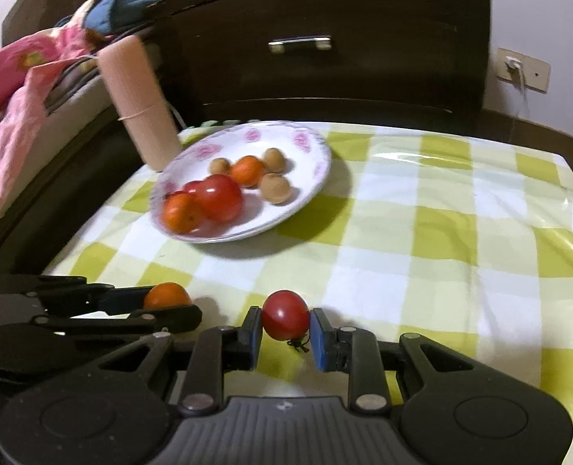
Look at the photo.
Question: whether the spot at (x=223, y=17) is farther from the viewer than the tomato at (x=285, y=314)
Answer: Yes.

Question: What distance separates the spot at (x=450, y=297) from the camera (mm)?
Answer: About 181 millimeters from the camera.

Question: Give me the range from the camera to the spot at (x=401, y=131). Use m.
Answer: Depth: 0.309 meters.

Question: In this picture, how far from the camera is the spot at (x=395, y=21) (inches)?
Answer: Maybe 11.9 inches.

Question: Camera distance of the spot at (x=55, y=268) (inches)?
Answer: The depth is 11.5 inches.

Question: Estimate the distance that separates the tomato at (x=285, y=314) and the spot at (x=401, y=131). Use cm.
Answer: Roughly 26.6 centimeters in a straight line.

